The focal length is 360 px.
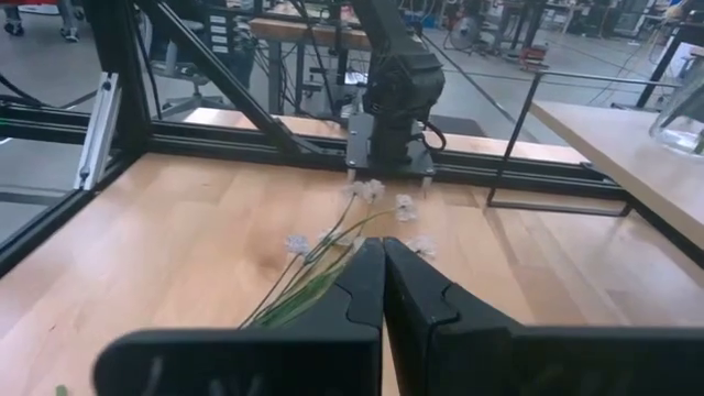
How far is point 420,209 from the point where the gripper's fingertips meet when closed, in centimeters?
35.3

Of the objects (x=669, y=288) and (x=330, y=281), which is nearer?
(x=330, y=281)

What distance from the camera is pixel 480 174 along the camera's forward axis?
20.19 inches

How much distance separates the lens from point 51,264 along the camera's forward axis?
31.5 cm

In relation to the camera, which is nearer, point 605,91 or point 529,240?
point 529,240

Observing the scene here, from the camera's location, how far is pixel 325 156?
50.1 centimetres

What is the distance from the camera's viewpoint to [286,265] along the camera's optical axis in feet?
1.134

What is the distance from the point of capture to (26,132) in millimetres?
490

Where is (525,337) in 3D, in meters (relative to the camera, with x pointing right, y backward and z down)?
(0.018, -0.037, 0.015)

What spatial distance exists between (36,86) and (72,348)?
130.53 inches

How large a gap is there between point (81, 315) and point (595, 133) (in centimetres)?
46.7

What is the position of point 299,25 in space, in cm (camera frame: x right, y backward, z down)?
(-23.2, -159.0, -76.2)

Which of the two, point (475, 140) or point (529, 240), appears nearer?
point (529, 240)

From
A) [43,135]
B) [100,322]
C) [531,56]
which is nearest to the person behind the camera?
[100,322]

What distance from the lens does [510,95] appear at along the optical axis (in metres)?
3.396

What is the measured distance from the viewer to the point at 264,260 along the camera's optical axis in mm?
350

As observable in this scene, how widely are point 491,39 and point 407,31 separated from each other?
456.3 cm

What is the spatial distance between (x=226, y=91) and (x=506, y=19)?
483.6 centimetres

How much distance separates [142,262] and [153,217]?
7.0cm

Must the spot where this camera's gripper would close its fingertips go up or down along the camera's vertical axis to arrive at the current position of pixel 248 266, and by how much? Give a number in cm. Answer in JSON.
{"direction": "down", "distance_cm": 4.9}

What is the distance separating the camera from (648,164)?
277 millimetres

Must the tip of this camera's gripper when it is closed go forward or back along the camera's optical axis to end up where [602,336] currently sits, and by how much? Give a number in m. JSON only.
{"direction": "back", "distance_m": 0.075}

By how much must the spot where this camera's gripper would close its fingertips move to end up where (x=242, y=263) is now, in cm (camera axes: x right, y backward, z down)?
(-11.5, -23.3, 4.7)

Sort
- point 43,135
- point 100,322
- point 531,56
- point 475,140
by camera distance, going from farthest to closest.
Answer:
point 531,56 → point 475,140 → point 43,135 → point 100,322

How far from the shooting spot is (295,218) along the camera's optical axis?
1.347 feet

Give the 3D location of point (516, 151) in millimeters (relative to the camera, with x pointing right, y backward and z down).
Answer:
(290, -624, -78)

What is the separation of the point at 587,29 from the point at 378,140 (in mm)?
5015
